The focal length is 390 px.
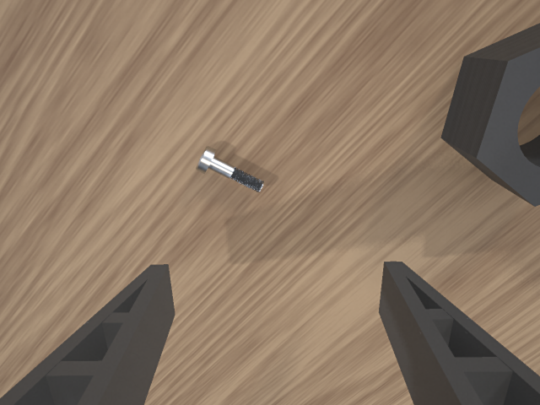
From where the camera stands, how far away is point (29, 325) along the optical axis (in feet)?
0.444

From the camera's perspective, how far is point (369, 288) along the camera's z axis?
133 millimetres

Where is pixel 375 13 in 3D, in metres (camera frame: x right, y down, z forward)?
(0.027, -0.048, 0.099)

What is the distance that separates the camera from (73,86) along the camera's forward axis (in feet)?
0.342

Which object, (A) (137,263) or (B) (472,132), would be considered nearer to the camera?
(B) (472,132)

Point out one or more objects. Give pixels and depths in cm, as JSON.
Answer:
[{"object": "bolt", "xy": [227, 170], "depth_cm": 10.9}]

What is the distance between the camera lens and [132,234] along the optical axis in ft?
0.401

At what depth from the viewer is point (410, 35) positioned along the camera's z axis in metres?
0.101

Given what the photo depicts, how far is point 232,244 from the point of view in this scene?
0.409ft

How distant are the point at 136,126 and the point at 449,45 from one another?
0.288 ft

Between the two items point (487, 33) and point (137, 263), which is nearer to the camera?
point (487, 33)

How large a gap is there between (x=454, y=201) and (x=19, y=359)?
161mm

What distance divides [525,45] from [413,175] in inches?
1.67

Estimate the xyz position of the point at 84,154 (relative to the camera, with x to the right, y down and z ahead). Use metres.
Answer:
(-0.053, -0.014, 0.112)

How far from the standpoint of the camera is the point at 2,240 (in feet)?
0.400

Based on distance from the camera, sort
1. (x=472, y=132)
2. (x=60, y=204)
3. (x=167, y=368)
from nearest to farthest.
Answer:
(x=472, y=132) < (x=60, y=204) < (x=167, y=368)

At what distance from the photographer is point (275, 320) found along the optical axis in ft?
0.450

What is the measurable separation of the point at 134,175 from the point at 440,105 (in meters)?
0.090
